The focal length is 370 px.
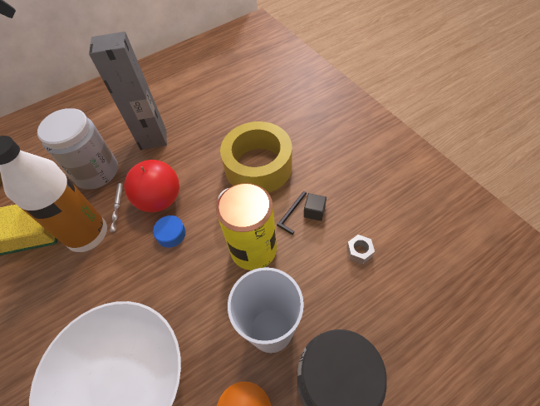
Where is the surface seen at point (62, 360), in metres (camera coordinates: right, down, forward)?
(-0.246, 0.186, 0.442)

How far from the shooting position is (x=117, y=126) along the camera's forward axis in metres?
0.68

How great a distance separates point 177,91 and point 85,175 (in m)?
0.26

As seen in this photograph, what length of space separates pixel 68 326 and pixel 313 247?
325mm

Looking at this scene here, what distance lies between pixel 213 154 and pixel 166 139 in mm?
95

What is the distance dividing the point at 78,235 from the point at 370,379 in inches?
16.09

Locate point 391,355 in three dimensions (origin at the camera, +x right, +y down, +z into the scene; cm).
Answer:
(14.4, 18.0, 44.6)

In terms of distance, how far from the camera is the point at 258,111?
67.4 centimetres

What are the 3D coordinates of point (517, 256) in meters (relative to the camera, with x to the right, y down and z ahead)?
(0.332, 0.071, 0.502)

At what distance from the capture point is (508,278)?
0.49m

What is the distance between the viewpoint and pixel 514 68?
1.58m

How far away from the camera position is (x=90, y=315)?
45.5cm

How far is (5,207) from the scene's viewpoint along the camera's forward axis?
1.785 feet

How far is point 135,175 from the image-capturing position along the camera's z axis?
52.1 cm

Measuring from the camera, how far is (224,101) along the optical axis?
2.276 ft

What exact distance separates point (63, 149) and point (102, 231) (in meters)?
0.13

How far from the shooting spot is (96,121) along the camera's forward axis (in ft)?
2.25
